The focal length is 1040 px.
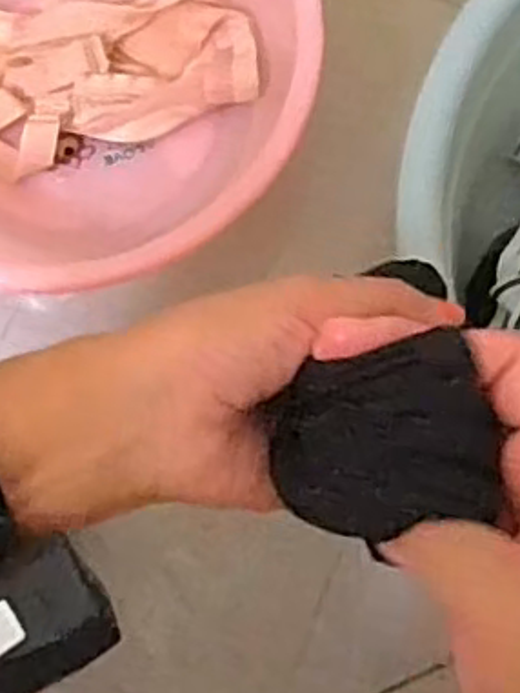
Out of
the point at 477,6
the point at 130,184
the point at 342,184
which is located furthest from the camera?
the point at 342,184

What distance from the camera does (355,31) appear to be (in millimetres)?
910

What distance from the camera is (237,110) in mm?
824

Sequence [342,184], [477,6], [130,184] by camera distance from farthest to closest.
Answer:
[342,184] → [130,184] → [477,6]

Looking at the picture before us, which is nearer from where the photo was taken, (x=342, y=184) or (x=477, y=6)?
(x=477, y=6)

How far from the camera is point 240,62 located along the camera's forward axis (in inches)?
32.18

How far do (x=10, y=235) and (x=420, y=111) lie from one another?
0.38 m

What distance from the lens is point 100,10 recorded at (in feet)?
2.66

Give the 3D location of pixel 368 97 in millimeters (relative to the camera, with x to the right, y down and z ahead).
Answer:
(98, -226, 924)

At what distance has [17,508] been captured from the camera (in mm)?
318

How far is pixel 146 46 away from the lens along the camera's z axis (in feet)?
2.69

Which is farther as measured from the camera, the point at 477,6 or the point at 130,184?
the point at 130,184

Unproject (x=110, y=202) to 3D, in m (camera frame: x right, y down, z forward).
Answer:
(-0.120, -0.116, 0.836)

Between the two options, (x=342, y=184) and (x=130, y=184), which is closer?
(x=130, y=184)

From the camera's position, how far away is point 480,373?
11.95 inches

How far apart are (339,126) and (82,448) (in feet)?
2.20

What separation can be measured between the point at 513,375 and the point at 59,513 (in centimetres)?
14.3

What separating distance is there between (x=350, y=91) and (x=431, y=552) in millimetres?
702

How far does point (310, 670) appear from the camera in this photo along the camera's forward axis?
76.6cm

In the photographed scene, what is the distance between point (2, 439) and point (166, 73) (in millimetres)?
563

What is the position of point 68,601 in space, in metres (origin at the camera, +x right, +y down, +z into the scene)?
(-0.052, 0.069, 0.292)

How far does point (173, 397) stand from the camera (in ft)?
1.08

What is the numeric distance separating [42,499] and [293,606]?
480 millimetres
